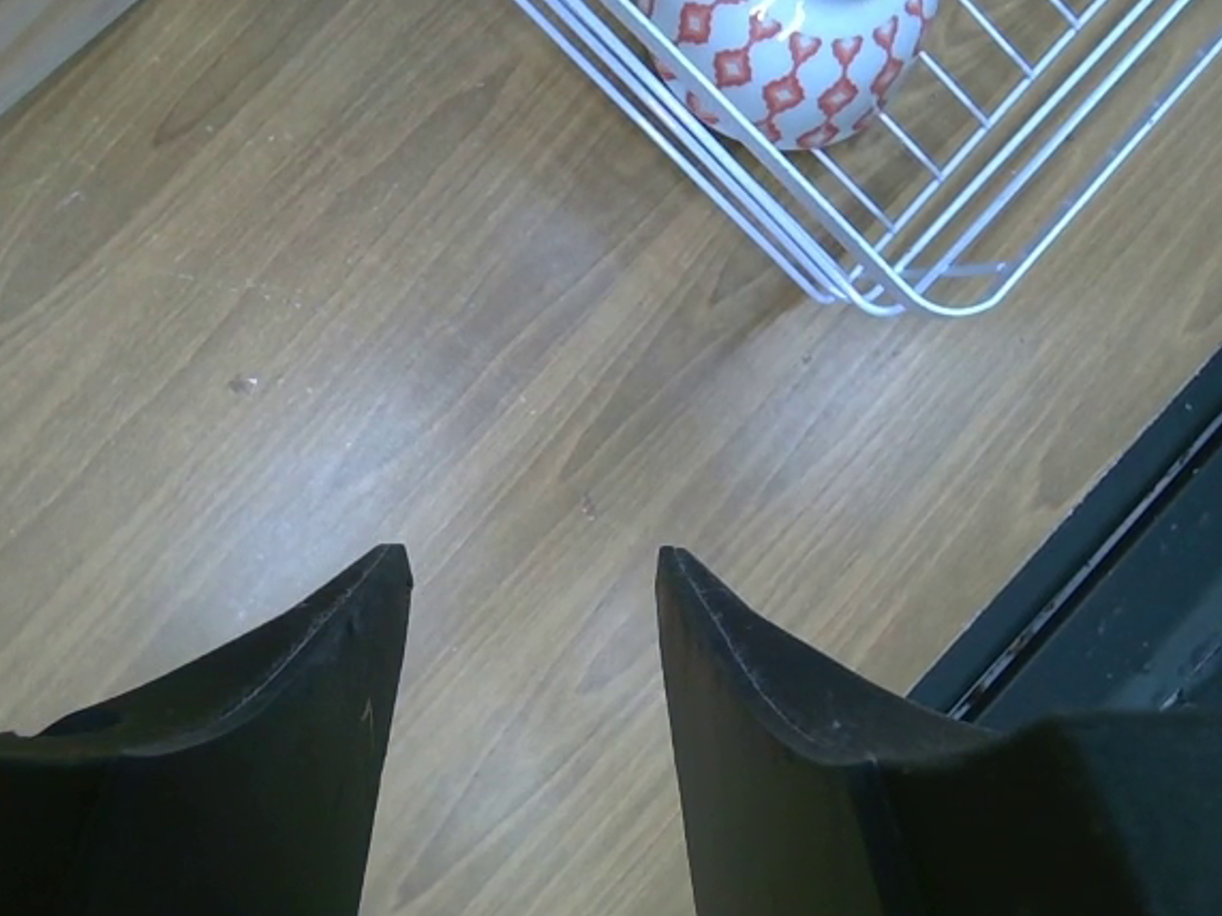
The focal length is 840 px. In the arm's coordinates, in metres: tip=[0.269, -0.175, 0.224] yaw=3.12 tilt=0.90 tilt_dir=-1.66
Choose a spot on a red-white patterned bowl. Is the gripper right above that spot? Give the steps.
Red-white patterned bowl: at (805, 26)
Going straight down, the gripper lands at: (512, 512)
Gap right in the image ≈ 0.097 m
Gap up in the image ≈ 0.168 m
Image right, in the arm's axes = (cos(yaw), sin(yaw)) = (cos(3.12), sin(3.12)) = (-1.000, 0.022)
Image up, in the arm's axes = (-sin(yaw), cos(yaw)) = (-0.022, -1.000)
Move = gap right * image right + gap up * image up = 0.097 * (-1.000, 0.022) + 0.168 * (-0.022, -1.000) = (-0.101, -0.166) m
Goal = tip + move = (0.269, -0.175) + (-0.101, -0.166) = (0.168, -0.341) m
Distance to move = sqrt((-0.101)^2 + (-0.166)^2) = 0.194 m
Lined up (within 0.02 m)? 0.194 >= 0.02, so no
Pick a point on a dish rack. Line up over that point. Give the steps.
Dish rack: at (895, 219)
Going straight down, the gripper lands at: (512, 512)
Gap right in the image ≈ 0.167 m
Gap up in the image ≈ 0.128 m
Image right, in the arm's axes = (cos(yaw), sin(yaw)) = (cos(3.12), sin(3.12)) = (-1.000, 0.022)
Image up, in the arm's axes = (-sin(yaw), cos(yaw)) = (-0.022, -1.000)
Move = gap right * image right + gap up * image up = 0.167 * (-1.000, 0.022) + 0.128 * (-0.022, -1.000) = (-0.170, -0.124) m
Goal = tip + move = (0.269, -0.175) + (-0.170, -0.124) = (0.099, -0.299) m
Distance to move = sqrt((-0.170)^2 + (-0.124)^2) = 0.210 m
Lined up already (within 0.02 m)? 0.210 >= 0.02, so no
